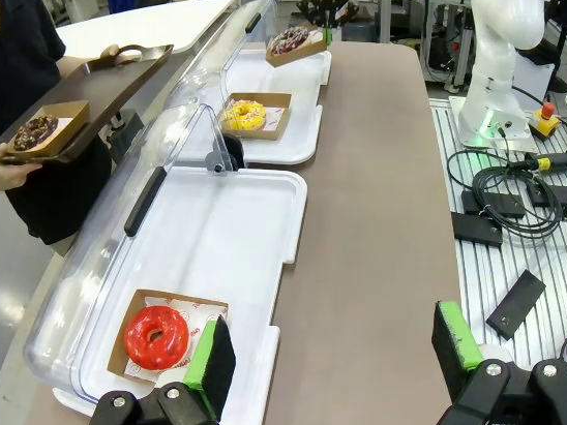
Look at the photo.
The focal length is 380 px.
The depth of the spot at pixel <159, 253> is 57 centimeters.
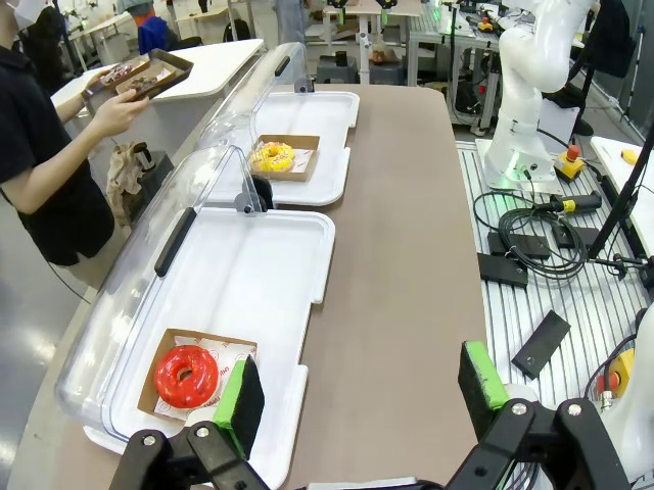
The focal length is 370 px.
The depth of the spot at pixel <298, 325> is 51 centimeters.
